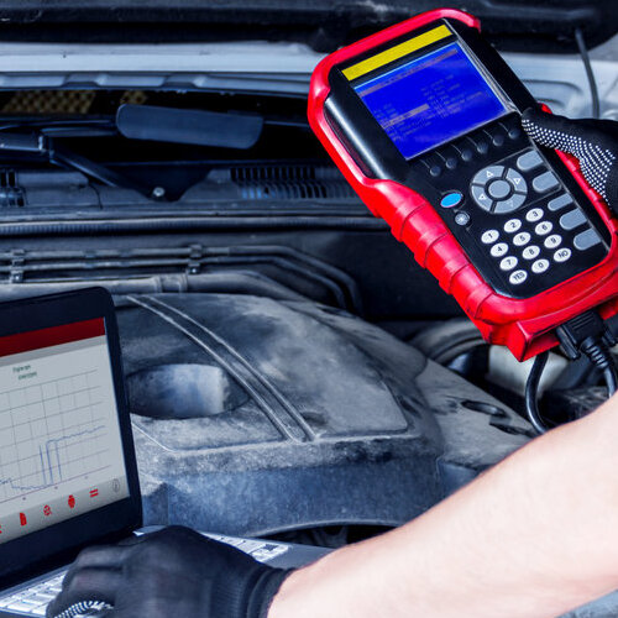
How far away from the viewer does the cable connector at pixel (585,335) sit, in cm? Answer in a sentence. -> The z-distance from the camera to the cable connector at pixel (585,335) is 91.9cm.
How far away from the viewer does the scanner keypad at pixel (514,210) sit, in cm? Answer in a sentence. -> The z-distance from the camera to the scanner keypad at pixel (514,210) is 94.3cm.
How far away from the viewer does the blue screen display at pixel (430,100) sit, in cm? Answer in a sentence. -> The z-distance from the camera to the blue screen display at pixel (430,100) is 97.4cm.
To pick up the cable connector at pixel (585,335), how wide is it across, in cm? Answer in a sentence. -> For the cable connector at pixel (585,335), the width is 3.9cm.
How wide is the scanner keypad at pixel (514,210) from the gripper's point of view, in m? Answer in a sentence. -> The scanner keypad at pixel (514,210) measures 0.083m across.
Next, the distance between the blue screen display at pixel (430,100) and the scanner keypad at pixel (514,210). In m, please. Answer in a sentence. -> A string stretched from the blue screen display at pixel (430,100) to the scanner keypad at pixel (514,210) would measure 0.103m.
